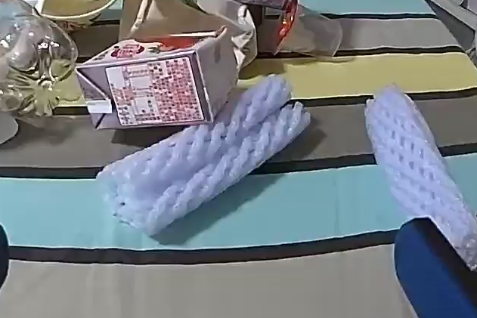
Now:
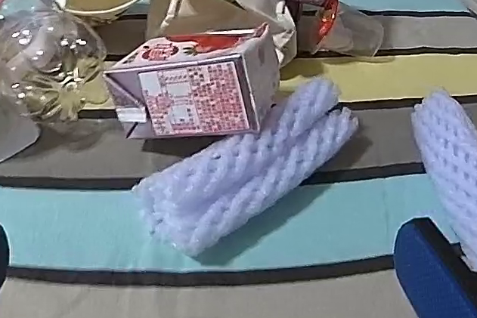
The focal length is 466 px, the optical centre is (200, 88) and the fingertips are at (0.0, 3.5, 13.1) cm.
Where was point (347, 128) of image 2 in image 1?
[298, 122]
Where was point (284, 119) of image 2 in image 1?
[237, 112]
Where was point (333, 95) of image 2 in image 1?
[286, 91]
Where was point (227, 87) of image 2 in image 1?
[183, 81]
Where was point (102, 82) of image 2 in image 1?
[74, 80]
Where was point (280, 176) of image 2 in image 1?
[232, 163]
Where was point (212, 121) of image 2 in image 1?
[170, 112]
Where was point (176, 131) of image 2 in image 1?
[139, 121]
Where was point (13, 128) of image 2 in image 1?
out of view
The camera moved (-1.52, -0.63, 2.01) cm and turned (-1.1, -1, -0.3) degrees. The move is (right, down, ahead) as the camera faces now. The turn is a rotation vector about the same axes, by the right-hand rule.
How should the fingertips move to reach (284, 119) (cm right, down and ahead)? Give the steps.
Same point in image 1: (237, 112)
Lens distortion: small
Without the rotation = (237, 112) rotated by (1.1, 1, 0.3) degrees = (245, 103)
Disparity in x = 245 − 284 = -39 px
Pixels from centre = 245 − 200 = 45 px
Depth = (focal length × move right − pixels from centre × move ahead) / disparity = (466 × (-1.52) − 45 × 2.01) / (-39) = (-708.32 − 90.45) / (-39) = -798.77 / (-39) = 20.5 cm
Right of the camera = (x − centre x) × depth / focal length = (284 − 200) × 20.5 / 466 = 3.7 cm
Down from the camera = (y − centre y) × depth / focal length = (119 − 88) × 20.5 / 466 = 1.4 cm
Offset = (right, down, depth) − fingertips = (3.7, 1.4, 20.5) − (0.0, 3.5, 13.1) = (3.7, -2.1, 7.4) cm
Between the fingers? no
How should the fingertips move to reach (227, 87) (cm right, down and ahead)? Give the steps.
Same point in image 1: (183, 81)
Lens distortion: small
Without the rotation = (183, 81) rotated by (1.1, 1, 0.3) degrees = (191, 72)
Disparity in x = 191 − 227 = -36 px
Pixels from centre = 191 − 200 = -9 px
Depth = (focal length × move right − pixels from centre × move ahead) / disparity = (466 × (-1.52) − (-9) × 2.01) / (-36) = (-708.32 − (-18.09)) / (-36) = -690.23 / (-36) = 19.2 cm
Right of the camera = (x − centre x) × depth / focal length = (227 − 200) × 19.2 / 466 = 1.1 cm
Down from the camera = (y − centre y) × depth / focal length = (87 − 88) × 19.2 / 466 = 0.0 cm
Offset = (right, down, depth) − fingertips = (1.1, 0.0, 19.2) − (0.0, 3.5, 13.1) = (1.1, -3.5, 6.1) cm
Between the fingers? no
